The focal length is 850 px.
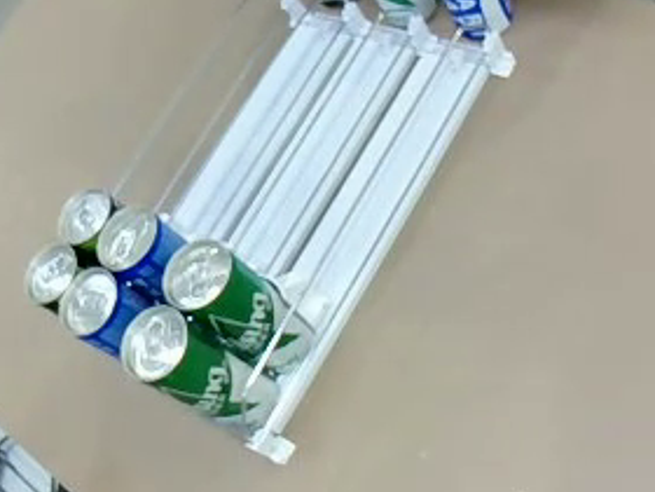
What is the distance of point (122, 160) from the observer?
2.794 ft

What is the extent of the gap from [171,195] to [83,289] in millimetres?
222

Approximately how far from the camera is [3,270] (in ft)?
2.826

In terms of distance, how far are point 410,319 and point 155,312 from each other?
19.4cm

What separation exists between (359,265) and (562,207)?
16.4 cm

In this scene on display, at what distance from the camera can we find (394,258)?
66.3cm

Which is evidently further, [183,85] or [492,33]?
[183,85]

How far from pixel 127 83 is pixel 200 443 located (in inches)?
16.90

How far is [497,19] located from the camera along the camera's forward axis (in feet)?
2.306

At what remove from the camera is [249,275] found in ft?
1.860

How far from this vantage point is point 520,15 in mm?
715

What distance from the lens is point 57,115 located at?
94.0cm

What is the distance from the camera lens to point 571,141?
0.641m

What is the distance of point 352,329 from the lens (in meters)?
0.651

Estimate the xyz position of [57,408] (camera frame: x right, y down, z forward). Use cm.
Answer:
(-24.7, 14.9, 74.6)

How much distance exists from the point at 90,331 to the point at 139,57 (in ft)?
1.441

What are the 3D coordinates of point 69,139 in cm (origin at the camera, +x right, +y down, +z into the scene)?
(-28.4, -11.8, 90.8)

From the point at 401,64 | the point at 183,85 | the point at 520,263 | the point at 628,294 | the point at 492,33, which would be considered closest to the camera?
the point at 628,294

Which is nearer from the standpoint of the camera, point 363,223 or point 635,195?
point 635,195

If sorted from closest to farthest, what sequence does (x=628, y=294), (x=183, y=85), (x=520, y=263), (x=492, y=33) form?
(x=628, y=294)
(x=520, y=263)
(x=492, y=33)
(x=183, y=85)

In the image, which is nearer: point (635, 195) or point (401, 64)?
point (635, 195)

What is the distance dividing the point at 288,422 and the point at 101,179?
1.177ft

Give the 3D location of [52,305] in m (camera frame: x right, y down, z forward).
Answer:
(-0.211, 0.046, 0.633)
